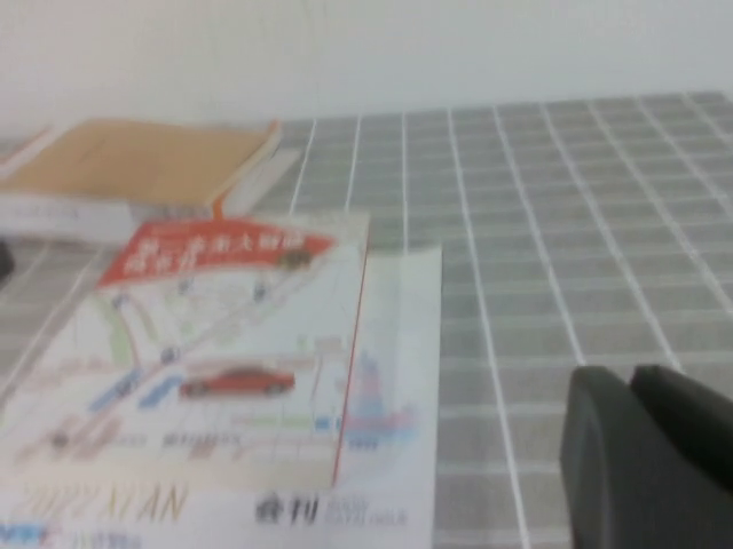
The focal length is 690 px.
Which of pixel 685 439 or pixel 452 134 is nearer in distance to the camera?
pixel 685 439

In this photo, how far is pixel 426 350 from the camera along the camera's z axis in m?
0.381

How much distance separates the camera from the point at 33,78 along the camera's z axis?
740 millimetres

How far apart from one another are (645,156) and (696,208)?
0.097 metres

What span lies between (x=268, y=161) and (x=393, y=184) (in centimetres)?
12.6

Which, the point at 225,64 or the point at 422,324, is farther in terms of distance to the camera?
the point at 225,64

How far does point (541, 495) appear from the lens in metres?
0.307

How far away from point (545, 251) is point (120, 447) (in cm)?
30.4

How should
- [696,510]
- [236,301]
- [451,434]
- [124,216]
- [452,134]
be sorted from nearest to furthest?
1. [696,510]
2. [451,434]
3. [236,301]
4. [124,216]
5. [452,134]

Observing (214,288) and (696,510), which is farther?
(214,288)

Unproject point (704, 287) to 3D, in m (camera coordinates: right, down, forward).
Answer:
(0.213, 0.003, 0.429)

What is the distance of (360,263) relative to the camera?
44.6 centimetres

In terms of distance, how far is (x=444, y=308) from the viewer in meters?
0.433

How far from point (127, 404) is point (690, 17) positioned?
631 mm

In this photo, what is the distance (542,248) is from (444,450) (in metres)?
0.204

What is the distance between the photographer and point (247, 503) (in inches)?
11.61

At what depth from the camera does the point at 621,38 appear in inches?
27.02

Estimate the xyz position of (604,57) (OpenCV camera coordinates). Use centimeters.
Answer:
(24.6, -22.5, 69.6)

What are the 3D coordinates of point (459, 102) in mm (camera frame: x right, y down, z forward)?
(108, -190, 729)

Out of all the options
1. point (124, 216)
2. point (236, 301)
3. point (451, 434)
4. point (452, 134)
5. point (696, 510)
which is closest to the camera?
point (696, 510)

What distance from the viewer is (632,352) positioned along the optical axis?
38.4 cm

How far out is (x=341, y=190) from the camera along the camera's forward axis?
0.595 meters

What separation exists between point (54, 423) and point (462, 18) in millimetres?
539
